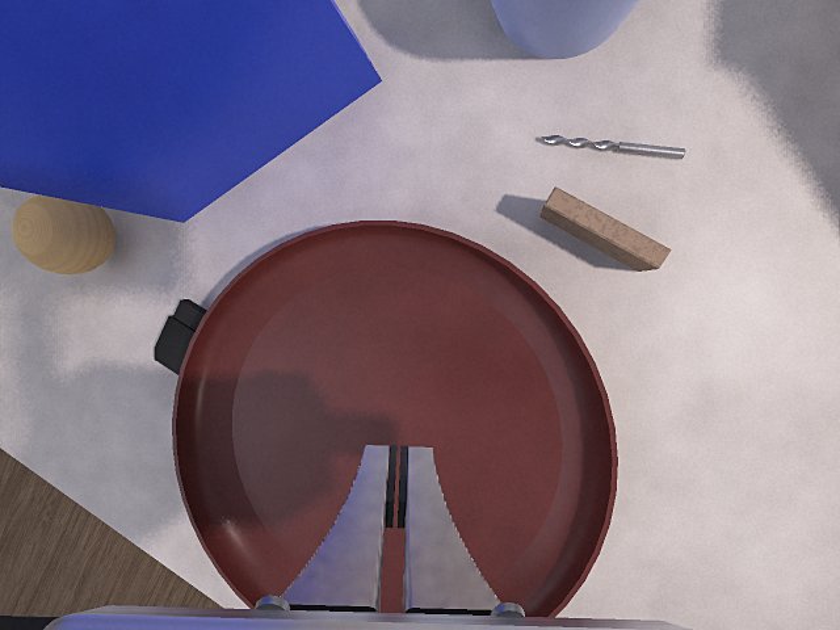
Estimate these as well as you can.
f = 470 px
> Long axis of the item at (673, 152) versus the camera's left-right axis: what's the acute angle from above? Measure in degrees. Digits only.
10
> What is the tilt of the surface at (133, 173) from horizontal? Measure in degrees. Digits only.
90
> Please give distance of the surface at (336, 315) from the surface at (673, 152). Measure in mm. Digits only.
173
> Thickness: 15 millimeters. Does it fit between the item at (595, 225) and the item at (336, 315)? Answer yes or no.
Yes
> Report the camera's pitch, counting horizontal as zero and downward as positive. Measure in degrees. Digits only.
78
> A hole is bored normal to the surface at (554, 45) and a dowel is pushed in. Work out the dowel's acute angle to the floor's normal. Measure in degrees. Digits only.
80
